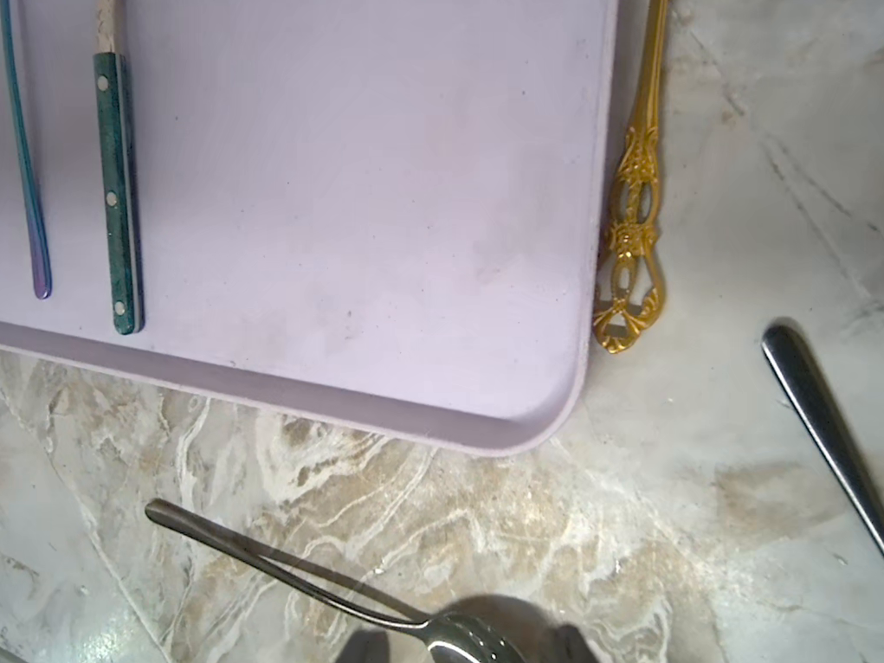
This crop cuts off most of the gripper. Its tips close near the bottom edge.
Determine the vertical component, in the gripper camera image, of the teal handle @ (107, 64)'s offset from the gripper's pointing line.
A) 7 centimeters down
B) 7 centimeters up
-> B
Along the approach direction, how far must the gripper still advance to reach the gold fork @ (615, 327)?
A) 11 centimeters
B) 23 centimeters
-> A
How far forward, along the gripper's axis, is the teal handle @ (107, 64) from the tips of the jaws?
A) 21 centimeters
B) 32 centimeters
-> A
Follow the gripper's pointing line: does it get within 3 centimeters of the gold fork @ (615, 327)?
A) Yes
B) No
-> B
Relative to my gripper, is the teal handle @ (107, 64) on the left or the right?
A) left
B) right
-> A
